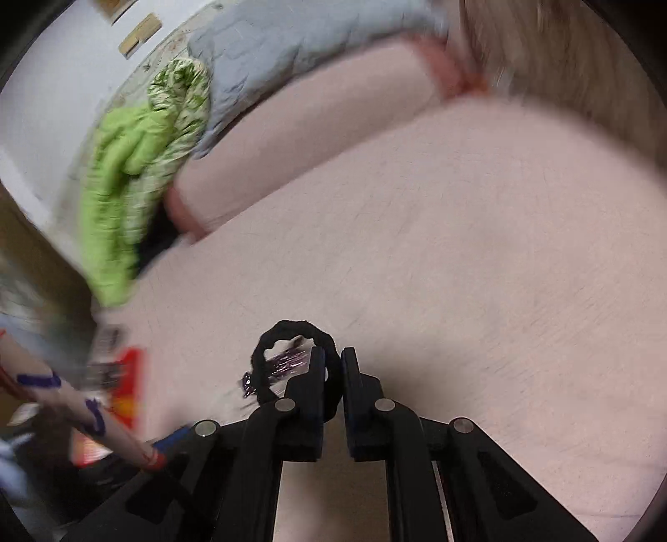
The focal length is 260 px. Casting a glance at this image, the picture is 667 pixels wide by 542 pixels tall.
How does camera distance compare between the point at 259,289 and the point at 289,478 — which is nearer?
the point at 289,478

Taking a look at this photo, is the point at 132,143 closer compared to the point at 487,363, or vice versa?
the point at 487,363

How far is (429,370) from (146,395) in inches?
15.87

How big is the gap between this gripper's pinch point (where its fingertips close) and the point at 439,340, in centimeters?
8.5

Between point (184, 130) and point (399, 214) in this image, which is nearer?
point (399, 214)

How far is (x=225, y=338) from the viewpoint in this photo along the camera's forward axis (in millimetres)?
287

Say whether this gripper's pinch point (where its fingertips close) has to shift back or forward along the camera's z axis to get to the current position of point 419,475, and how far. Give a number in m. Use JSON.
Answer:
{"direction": "back", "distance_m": 0.084}

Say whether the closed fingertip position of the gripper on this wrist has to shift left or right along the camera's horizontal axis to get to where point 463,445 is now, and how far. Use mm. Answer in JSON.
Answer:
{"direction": "right", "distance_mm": 36}

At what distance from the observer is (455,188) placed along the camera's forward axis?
24.1cm

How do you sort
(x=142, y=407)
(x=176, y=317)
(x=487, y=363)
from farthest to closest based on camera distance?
(x=176, y=317) → (x=142, y=407) → (x=487, y=363)

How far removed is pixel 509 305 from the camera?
148 mm

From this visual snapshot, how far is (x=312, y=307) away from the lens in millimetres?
248

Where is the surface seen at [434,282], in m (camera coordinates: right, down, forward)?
(0.085, -0.004, 0.195)

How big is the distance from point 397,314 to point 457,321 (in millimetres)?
49

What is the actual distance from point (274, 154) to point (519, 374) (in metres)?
0.54

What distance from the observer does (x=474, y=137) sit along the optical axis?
28.0 cm

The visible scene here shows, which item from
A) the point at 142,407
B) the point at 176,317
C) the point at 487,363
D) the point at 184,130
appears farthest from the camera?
the point at 184,130

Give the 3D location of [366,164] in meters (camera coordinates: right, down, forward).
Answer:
(0.059, -0.197, 0.375)

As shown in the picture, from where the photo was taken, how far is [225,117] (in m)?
0.43

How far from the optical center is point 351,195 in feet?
1.10

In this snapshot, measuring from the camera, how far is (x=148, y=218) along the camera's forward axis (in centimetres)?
58.0

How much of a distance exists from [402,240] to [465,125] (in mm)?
275

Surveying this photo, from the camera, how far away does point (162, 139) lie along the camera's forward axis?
0.45 m

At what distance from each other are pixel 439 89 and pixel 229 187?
51.4 cm

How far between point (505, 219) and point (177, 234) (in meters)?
0.78

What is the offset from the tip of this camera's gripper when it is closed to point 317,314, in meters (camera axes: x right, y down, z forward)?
(-0.012, -0.011, 0.110)

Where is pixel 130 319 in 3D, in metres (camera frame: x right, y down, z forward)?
(-0.526, 0.084, 0.526)
